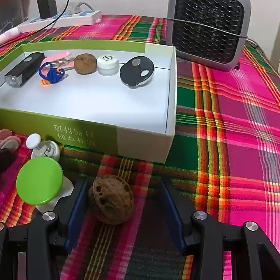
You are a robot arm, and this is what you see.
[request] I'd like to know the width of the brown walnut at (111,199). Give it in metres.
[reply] Approx. 0.027 metres.
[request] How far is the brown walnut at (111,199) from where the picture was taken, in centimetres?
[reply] Approx. 9.6 centimetres.
